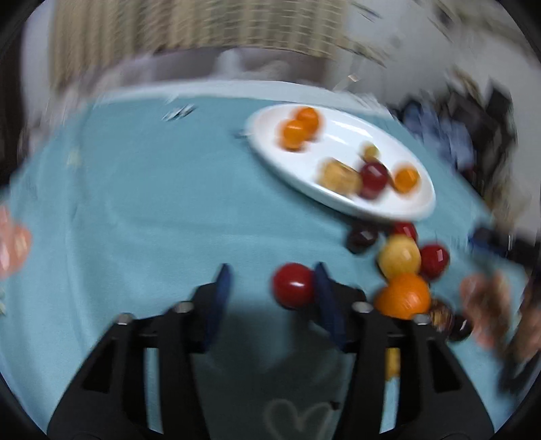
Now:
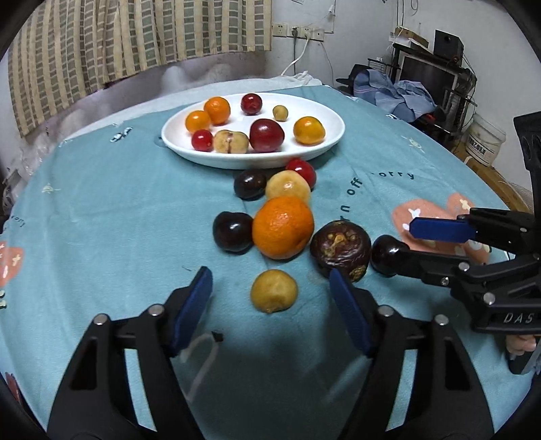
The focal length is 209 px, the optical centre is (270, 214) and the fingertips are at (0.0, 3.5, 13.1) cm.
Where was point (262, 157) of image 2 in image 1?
[378, 212]
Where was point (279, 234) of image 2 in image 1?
[411, 313]
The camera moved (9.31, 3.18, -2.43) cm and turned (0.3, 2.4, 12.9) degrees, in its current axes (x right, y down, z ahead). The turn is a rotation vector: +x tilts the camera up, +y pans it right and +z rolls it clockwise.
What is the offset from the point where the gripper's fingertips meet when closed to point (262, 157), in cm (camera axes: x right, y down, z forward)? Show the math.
Match in image 1: (378, 212)
Lens distortion: too large to triangulate
Depth by eye: about 18.2 cm
Right of the camera = (x - centre x) * depth / focal length = (262 - 270) * 18.2 / 209 = -0.7 cm
Down from the camera = (y - centre y) * depth / focal length = (157 - 214) * 18.2 / 209 = -5.0 cm
From the fingertips = (right, down, depth) - fingertips = (-0.7, -5.0, 18.2) - (0.0, 3.5, 13.1) = (-0.7, -8.5, 5.1) cm
Between the fingers? no
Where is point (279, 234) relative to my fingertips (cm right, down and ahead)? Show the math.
Match in image 1: (411, 313)
Lens distortion: too large to triangulate
Depth by eye: about 12.6 cm
Right of the camera = (x - centre x) * depth / focal length = (279 - 270) * 12.6 / 209 = 0.5 cm
Down from the camera = (y - centre y) * depth / focal length = (234 - 214) * 12.6 / 209 = 1.2 cm
From the fingertips = (right, down, depth) - fingertips = (0.5, 1.2, 12.6) - (0.0, 3.5, 13.1) = (0.5, -2.3, -0.5) cm
Between the fingers? no
